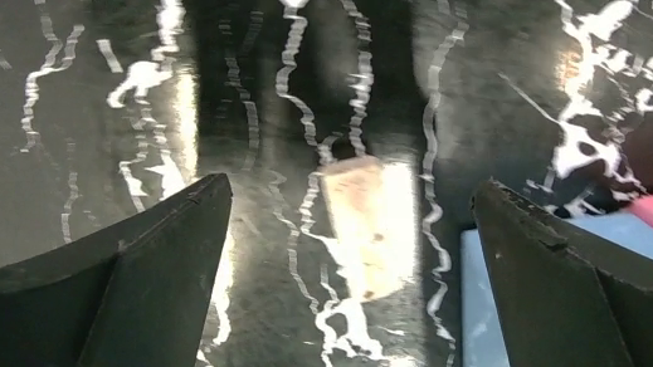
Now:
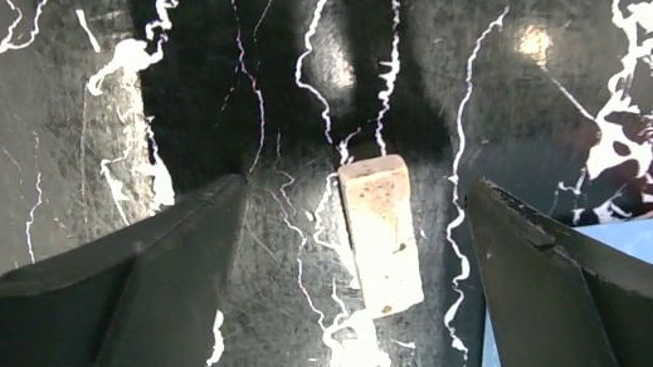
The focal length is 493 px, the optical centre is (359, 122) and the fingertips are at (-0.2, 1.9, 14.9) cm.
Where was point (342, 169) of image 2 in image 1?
[322, 167]
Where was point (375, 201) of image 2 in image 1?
[352, 196]
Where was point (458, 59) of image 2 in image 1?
[422, 71]
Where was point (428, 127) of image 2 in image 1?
[398, 131]
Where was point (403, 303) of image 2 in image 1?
[383, 289]
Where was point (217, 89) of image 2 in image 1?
[213, 101]
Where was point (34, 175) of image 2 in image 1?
[67, 174]
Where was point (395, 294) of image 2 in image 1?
[375, 281]
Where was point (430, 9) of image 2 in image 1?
[394, 28]
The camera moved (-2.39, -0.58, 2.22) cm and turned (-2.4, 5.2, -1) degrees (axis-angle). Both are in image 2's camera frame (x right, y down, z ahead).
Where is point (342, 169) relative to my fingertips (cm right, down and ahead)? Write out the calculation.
In image 1: (322, 167)
Lens distortion: small
Without the rotation = (322, 167) rotated by (2.4, -5.2, 1) degrees = (276, 146)
Parallax in x = 276 − 342 = -66 px
Pixels from centre = 276 − 359 = -83 px
Depth = (focal length × move right − pixels from centre × move ahead) / parallax = (493 × (-2.39) − (-83) × 2.22) / (-66) = (-1178.27 − (-184.26)) / (-66) = -994.01 / (-66) = 15.1 cm
Right of the camera = (x − centre x) × depth / focal length = (342 − 359) × 15.1 / 493 = -0.5 cm
Down from the camera = (y − centre y) × depth / focal length = (169 − 122) × 15.1 / 493 = 1.4 cm
From the fingertips = (right, down, depth) − fingertips = (-0.5, 1.4, 15.1) − (-0.2, 1.9, 14.9) = (-0.3, -0.5, 0.2) cm
Between the fingers? maybe
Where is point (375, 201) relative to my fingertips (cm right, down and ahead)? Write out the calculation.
In image 1: (352, 196)
Lens distortion: small
Without the rotation = (352, 196) rotated by (2.4, -5.2, 1) degrees = (306, 175)
Parallax in x = 306 − 375 = -69 px
Pixels from centre = 306 − 359 = -53 px
Depth = (focal length × move right − pixels from centre × move ahead) / parallax = (493 × (-2.39) − (-53) × 2.22) / (-69) = (-1178.27 − (-117.66)) / (-69) = -1060.61 / (-69) = 15.4 cm
Right of the camera = (x − centre x) × depth / focal length = (375 − 359) × 15.4 / 493 = 0.5 cm
Down from the camera = (y − centre y) × depth / focal length = (201 − 122) × 15.4 / 493 = 2.5 cm
From the fingertips = (right, down, depth) − fingertips = (0.5, 2.5, 15.4) − (-0.2, 1.9, 14.9) = (0.7, 0.6, 0.5) cm
Between the fingers? yes
